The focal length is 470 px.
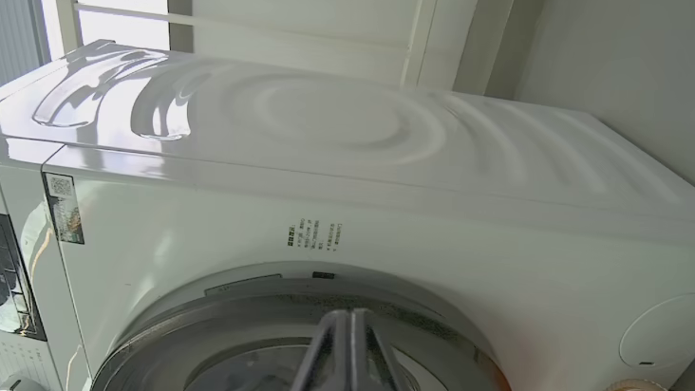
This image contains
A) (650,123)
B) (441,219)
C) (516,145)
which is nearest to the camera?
(441,219)

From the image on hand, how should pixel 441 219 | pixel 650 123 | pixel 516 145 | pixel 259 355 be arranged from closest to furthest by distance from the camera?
pixel 441 219
pixel 259 355
pixel 516 145
pixel 650 123

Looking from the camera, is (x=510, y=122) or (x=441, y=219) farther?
(x=510, y=122)

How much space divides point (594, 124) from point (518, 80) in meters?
0.414

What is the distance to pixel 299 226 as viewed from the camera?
0.398 m

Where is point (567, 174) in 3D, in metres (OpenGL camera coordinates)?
(0.235, 0.022, -0.514)

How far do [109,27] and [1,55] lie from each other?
1.343ft

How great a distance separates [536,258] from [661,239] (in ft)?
0.367

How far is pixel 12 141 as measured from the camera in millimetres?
407

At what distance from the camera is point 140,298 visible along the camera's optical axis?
1.423ft

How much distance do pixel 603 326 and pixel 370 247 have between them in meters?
0.258

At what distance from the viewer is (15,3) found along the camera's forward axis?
49.46 inches

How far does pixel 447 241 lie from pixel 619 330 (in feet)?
0.722

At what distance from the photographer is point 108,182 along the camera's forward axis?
38.1cm

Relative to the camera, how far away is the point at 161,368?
1.430ft

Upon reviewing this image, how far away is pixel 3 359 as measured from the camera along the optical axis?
487mm

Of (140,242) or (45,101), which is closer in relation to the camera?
(140,242)

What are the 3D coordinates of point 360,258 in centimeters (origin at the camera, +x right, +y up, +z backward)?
(1.0, -5.7, -41.6)

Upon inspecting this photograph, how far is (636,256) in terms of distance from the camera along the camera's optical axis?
0.424 meters

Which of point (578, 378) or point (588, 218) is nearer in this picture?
point (588, 218)

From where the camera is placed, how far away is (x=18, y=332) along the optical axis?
1.525ft

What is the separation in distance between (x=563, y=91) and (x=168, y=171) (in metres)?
0.777

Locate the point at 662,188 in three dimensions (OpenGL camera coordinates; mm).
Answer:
(337, 7, -510)
